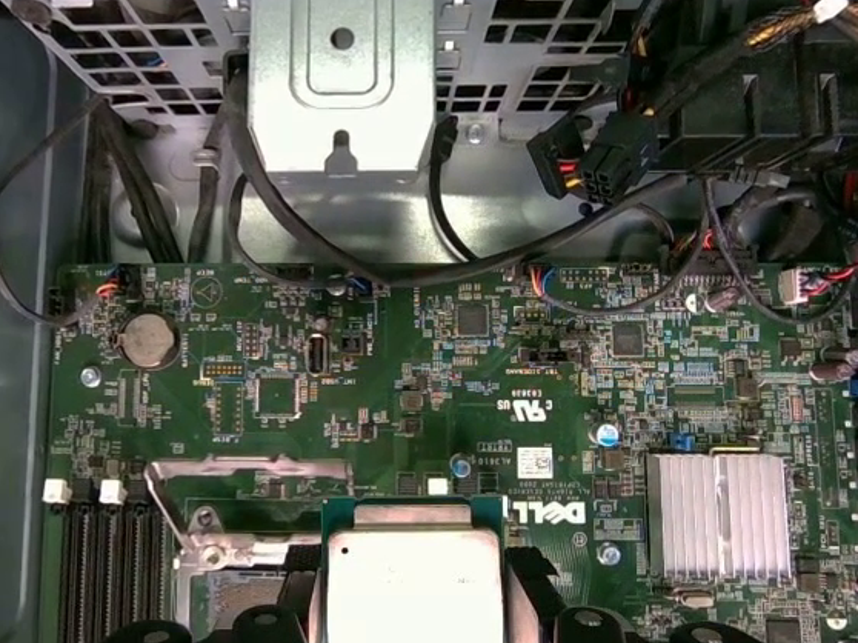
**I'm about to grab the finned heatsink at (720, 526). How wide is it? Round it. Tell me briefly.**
5 centimeters wide.

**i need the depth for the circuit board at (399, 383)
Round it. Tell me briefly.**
I'd say 23 centimeters.

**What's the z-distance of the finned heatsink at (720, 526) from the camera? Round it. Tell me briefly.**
Roughly 21 centimeters from the viewpoint.

